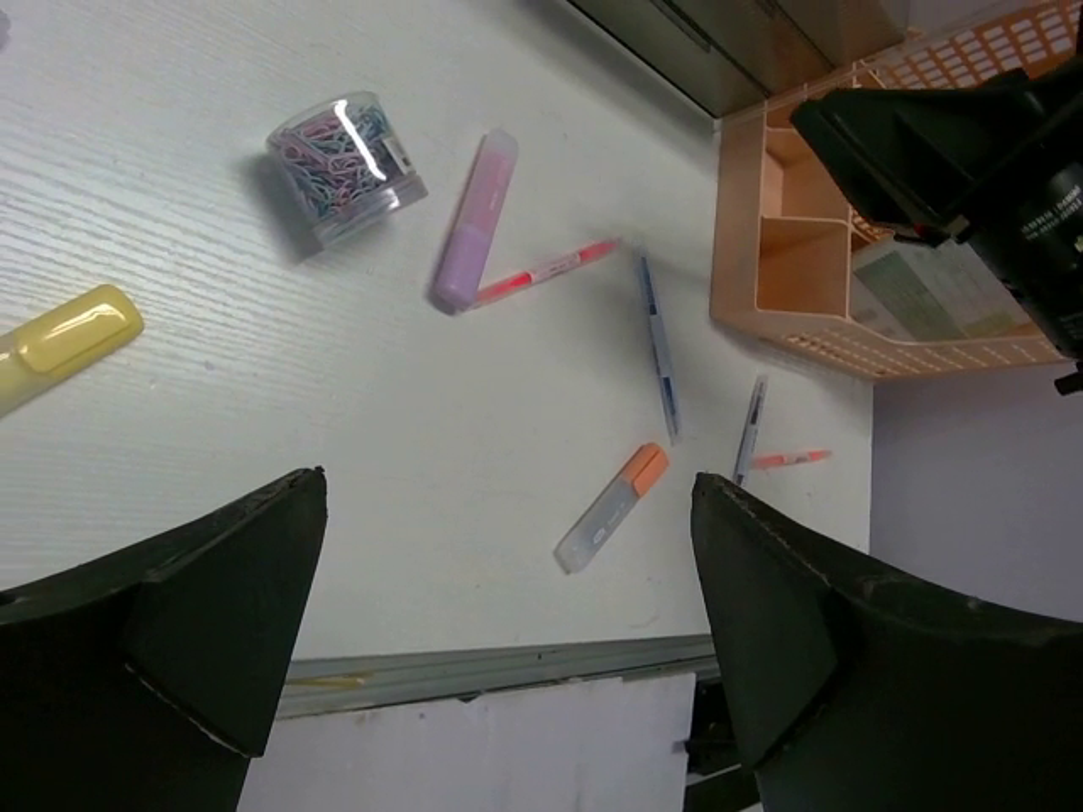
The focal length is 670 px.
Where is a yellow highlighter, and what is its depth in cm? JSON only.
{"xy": [76, 334], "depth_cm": 25.4}
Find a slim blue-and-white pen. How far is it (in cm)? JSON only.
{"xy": [664, 364], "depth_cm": 51.2}
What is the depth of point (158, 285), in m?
0.29
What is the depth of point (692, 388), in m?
0.54
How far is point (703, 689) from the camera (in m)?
0.52
